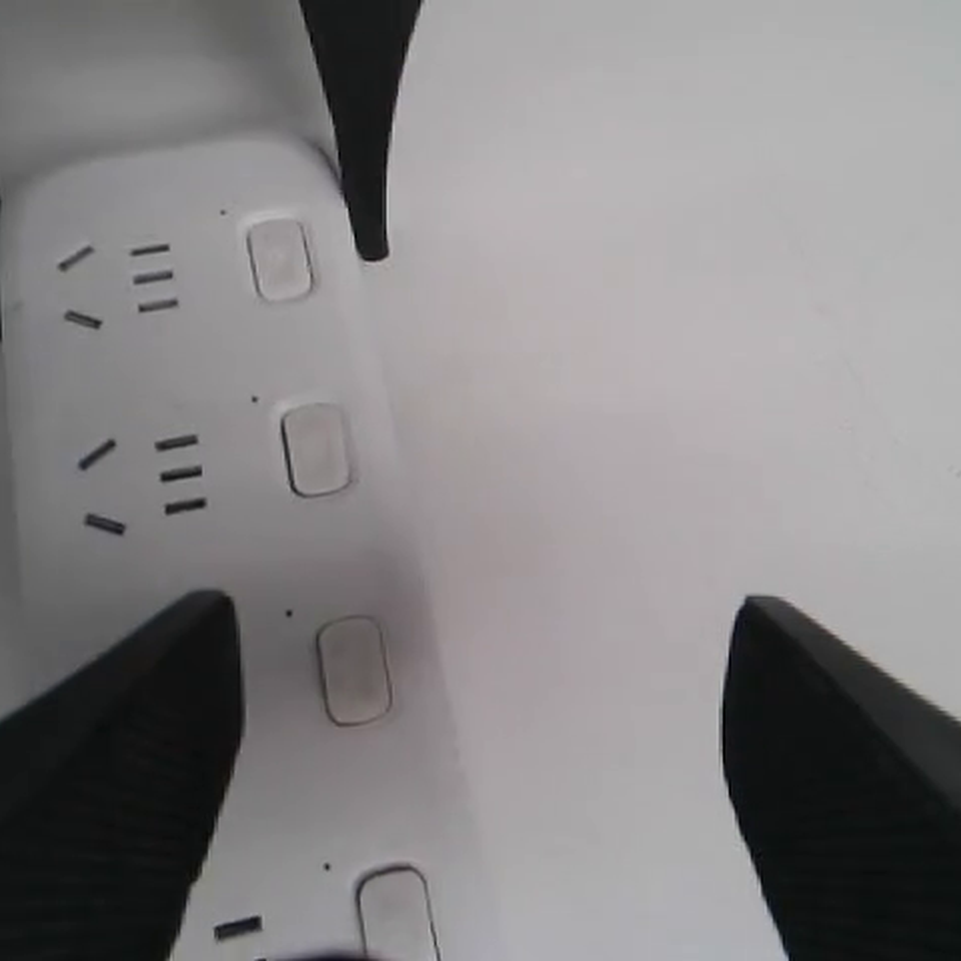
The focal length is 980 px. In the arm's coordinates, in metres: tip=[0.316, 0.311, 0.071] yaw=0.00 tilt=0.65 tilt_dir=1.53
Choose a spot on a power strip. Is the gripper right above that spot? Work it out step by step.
Power strip: pixel (201, 415)
Spot straight below the gripper: (460, 721)
Error right in the image ~ -0.050 m
Error up in the image ~ 0.054 m
Image right, in the arm's axes = (cos(yaw), sin(yaw)) = (cos(0.00), sin(0.00)) = (1.000, 0.000)
Image up, in the arm's axes = (-sin(yaw), cos(yaw)) = (0.000, 1.000)
Move = error right * image right + error up * image up = -0.050 * (1.000, 0.000) + 0.054 * (0.000, 1.000) = (-0.050, 0.054) m
New position = tip + move = (0.316, 0.311) + (-0.050, 0.054) = (0.266, 0.365) m
Length of the move = sqrt((-0.050)**2 + 0.054**2) = 0.074 m
Lined up (within 0.02 m)? 0.074 >= 0.02, so no
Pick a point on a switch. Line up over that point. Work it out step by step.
Switch: pixel (277, 241)
Spot straight below the gripper: (460, 721)
Error right in the image ~ -0.039 m
Error up in the image ~ 0.093 m
Image right, in the arm's axes = (cos(yaw), sin(yaw)) = (cos(0.00), sin(0.00)) = (1.000, 0.000)
Image up, in the arm's axes = (-sin(yaw), cos(yaw)) = (0.000, 1.000)
Move = error right * image right + error up * image up = -0.039 * (1.000, 0.000) + 0.093 * (0.000, 1.000) = (-0.039, 0.093) m
New position = tip + move = (0.316, 0.311) + (-0.039, 0.093) = (0.277, 0.404) m
Length of the move = sqrt((-0.039)**2 + 0.093**2) = 0.101 m
Lined up already (within 0.02 m)? 0.101 >= 0.02, so no
